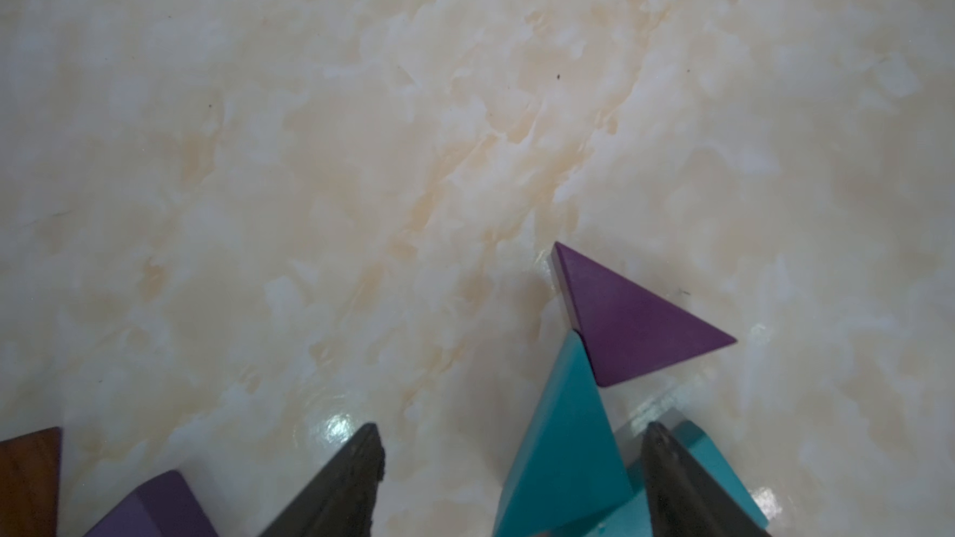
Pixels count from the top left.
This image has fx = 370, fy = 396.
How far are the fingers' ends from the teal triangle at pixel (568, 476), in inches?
0.7

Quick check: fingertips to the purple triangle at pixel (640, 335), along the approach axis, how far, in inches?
0.7

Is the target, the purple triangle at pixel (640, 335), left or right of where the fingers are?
right

